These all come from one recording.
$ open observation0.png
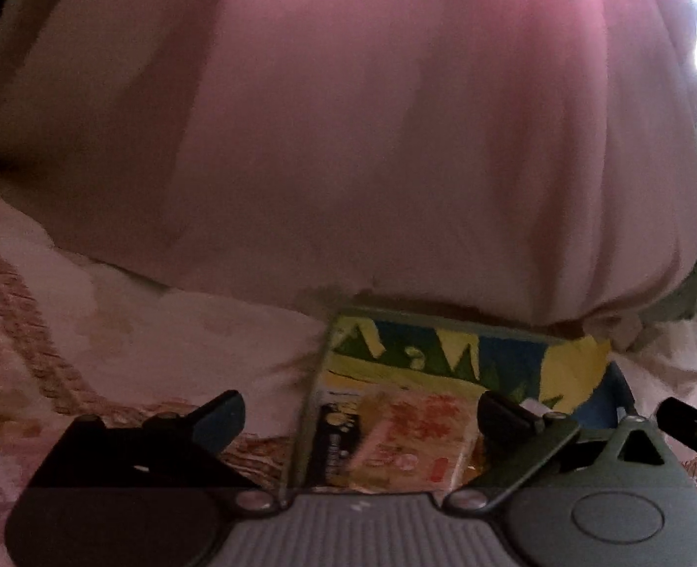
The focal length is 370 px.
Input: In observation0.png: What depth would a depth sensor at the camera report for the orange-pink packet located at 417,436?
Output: 229 millimeters.
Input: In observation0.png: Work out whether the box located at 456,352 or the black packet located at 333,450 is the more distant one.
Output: The box is the more distant one.
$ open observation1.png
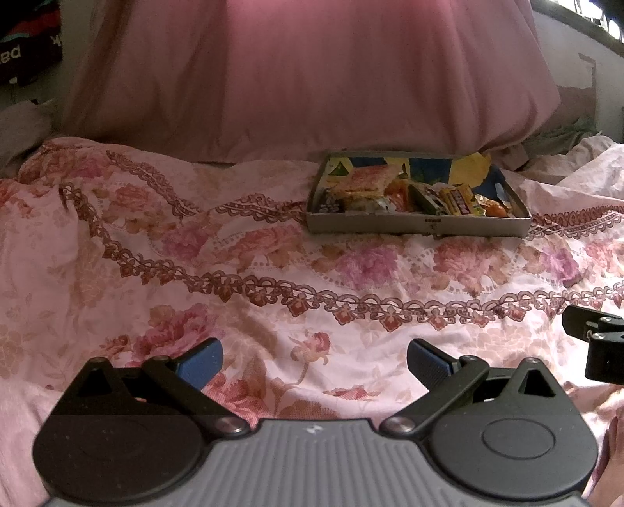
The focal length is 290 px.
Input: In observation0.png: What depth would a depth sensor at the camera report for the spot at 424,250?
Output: I'd say 523 millimeters.
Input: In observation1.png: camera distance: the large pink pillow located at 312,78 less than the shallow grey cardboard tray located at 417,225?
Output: No.
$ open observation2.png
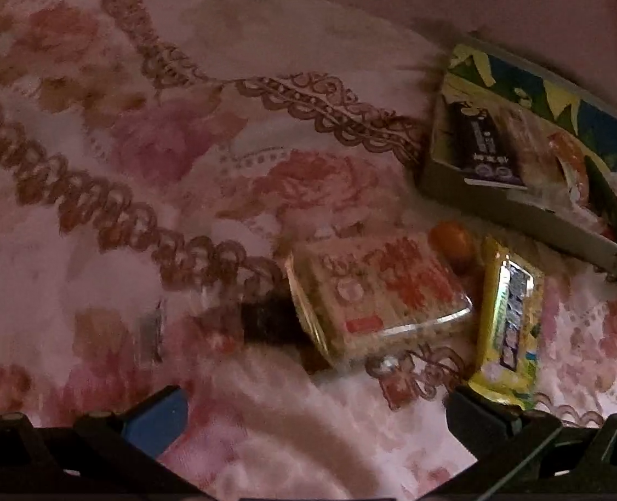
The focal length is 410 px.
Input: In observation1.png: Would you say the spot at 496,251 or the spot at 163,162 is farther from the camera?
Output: The spot at 163,162 is the farther one.
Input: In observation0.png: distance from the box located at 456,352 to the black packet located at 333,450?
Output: Best guess: 217 millimeters.
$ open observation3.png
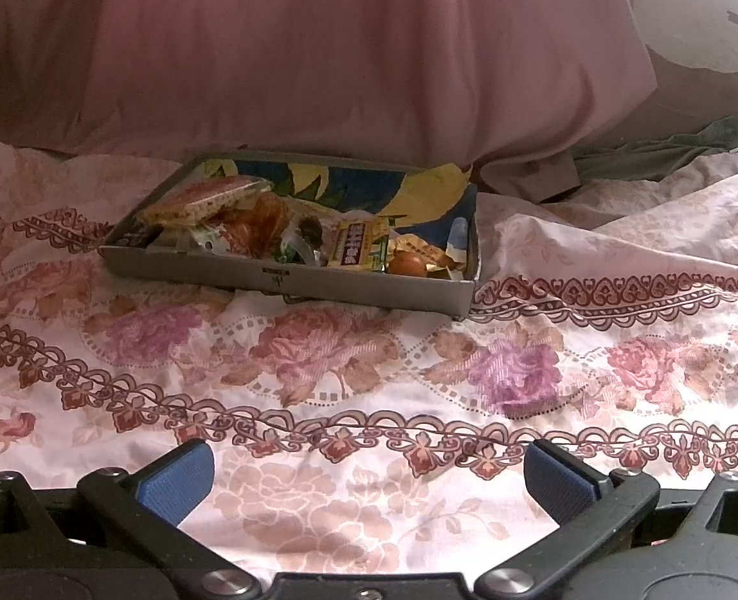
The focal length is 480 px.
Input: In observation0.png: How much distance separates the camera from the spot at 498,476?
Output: The spot at 498,476 sits about 65 millimeters away.
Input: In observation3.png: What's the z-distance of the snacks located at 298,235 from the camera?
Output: The camera is 430 millimeters from the snacks located at 298,235.
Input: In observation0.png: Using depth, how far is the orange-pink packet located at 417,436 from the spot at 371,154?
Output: Roughly 405 millimeters.
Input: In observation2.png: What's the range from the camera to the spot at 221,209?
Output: 276 millimeters, roughly.
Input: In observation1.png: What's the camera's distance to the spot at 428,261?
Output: 360 millimeters or so.
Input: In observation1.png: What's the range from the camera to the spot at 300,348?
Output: Its depth is about 255 millimeters.
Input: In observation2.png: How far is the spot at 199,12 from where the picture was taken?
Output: About 363 millimeters.
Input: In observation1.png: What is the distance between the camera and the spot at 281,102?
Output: It's about 659 millimeters away.
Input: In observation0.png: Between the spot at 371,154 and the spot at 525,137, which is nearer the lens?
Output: The spot at 525,137 is closest.
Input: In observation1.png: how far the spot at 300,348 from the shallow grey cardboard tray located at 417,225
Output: About 249 millimeters apart.
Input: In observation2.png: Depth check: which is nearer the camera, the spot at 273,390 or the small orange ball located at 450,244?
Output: The spot at 273,390, by the look of it.
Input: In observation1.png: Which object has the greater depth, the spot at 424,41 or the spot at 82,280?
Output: The spot at 424,41 is more distant.
